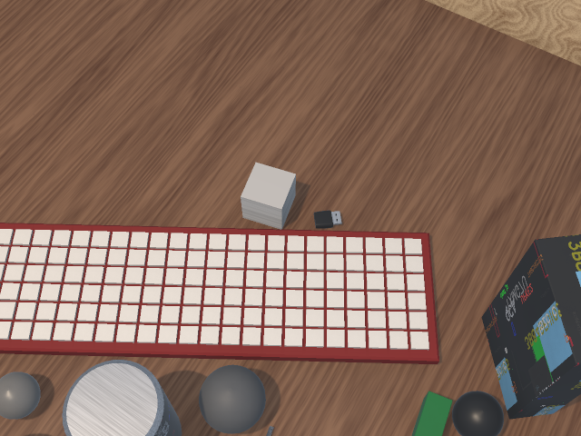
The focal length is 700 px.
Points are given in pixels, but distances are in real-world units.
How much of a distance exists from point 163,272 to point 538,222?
378 millimetres

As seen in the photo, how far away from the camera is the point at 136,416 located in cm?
50.8

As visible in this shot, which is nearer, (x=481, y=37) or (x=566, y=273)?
(x=566, y=273)

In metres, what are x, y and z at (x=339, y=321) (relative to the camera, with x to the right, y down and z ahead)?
(0.045, 0.094, 0.642)

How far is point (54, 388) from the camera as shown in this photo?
628mm

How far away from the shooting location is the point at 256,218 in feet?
2.309

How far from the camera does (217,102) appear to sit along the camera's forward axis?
78.3 centimetres

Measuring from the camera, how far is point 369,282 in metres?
0.661

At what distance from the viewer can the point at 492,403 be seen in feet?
1.914

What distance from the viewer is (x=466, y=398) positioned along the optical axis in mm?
591

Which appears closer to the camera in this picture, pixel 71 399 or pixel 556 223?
pixel 71 399

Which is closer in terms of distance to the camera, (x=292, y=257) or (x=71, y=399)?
(x=71, y=399)

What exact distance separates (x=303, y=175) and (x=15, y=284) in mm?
303

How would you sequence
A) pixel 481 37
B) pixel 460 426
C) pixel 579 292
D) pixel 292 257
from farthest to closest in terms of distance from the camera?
1. pixel 481 37
2. pixel 292 257
3. pixel 460 426
4. pixel 579 292

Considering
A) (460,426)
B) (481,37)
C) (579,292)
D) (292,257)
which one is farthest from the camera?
(481,37)

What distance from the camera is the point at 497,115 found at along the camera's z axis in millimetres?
777

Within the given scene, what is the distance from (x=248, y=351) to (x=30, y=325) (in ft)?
0.657

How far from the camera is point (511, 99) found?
0.788 meters

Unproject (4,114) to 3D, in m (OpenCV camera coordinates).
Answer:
(-0.315, -0.114, 0.773)

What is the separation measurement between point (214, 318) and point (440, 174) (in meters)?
0.283

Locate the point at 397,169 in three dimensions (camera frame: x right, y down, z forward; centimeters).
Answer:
(11.3, -5.1, 74.2)

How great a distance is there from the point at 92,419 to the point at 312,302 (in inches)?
8.98

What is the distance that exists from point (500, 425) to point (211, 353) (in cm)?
25.6
